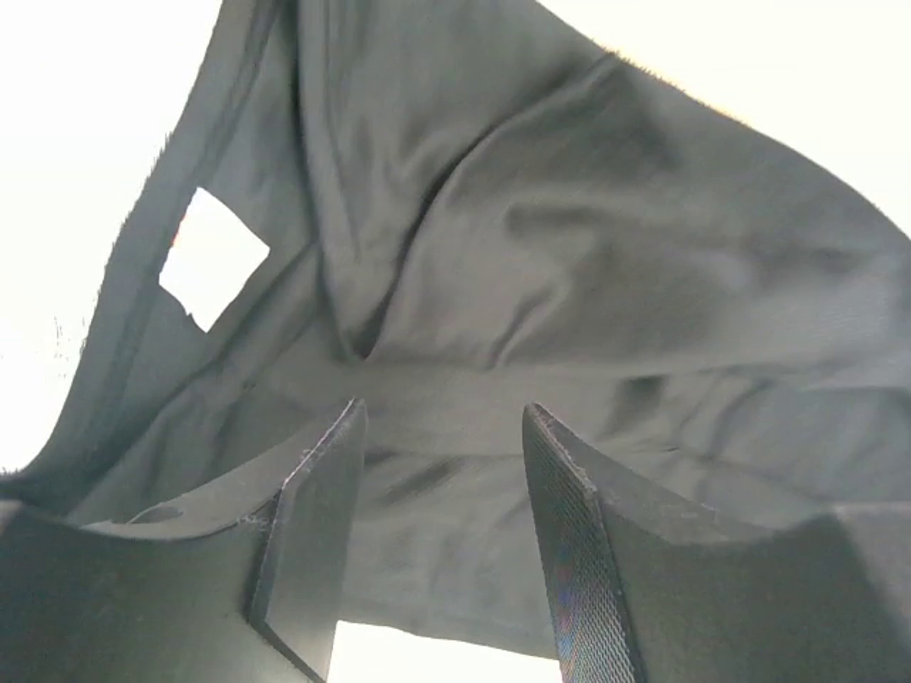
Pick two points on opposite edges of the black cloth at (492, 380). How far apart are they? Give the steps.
Physical size ≈ 22.2 cm
Endpoints: (404, 628), (609, 55)
Size in pixels = √((609 - 404)² + (628 - 55)²) = 609 px
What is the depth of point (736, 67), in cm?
19.2
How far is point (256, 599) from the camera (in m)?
0.069
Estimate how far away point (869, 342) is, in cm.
23.9
